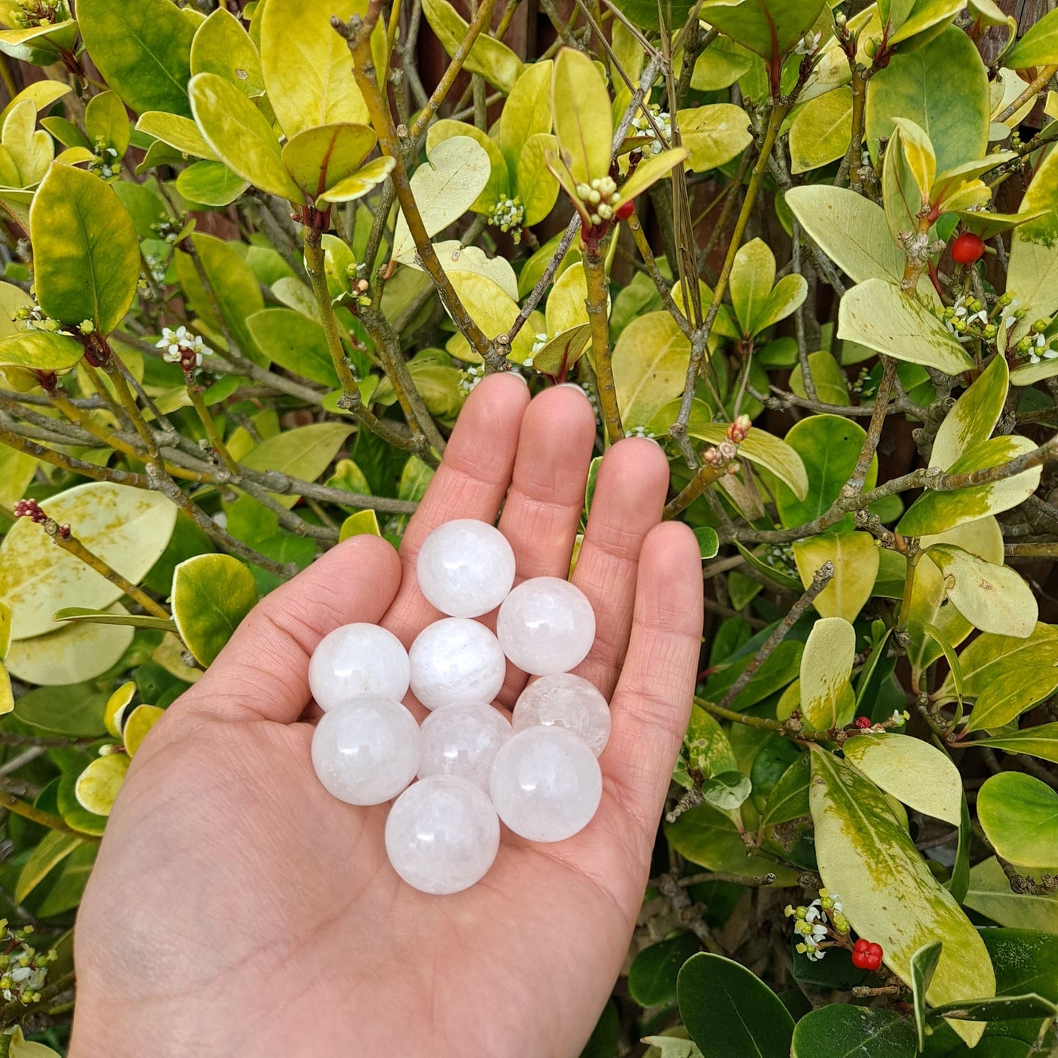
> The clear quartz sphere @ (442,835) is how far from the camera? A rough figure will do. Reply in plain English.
Roughly 23 cm from the viewpoint.
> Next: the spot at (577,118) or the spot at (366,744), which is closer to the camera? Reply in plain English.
The spot at (577,118) is nearer.
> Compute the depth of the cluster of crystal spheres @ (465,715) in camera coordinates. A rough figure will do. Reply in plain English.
Maybe 25 cm.
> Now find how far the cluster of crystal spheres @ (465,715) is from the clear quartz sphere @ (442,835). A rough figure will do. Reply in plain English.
Around 3 cm, point to point.
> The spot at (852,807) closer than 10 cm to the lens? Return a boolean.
False
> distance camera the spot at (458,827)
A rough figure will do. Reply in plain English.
Depth: 23 cm.
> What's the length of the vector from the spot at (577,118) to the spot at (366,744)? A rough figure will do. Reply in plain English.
roughly 11 cm
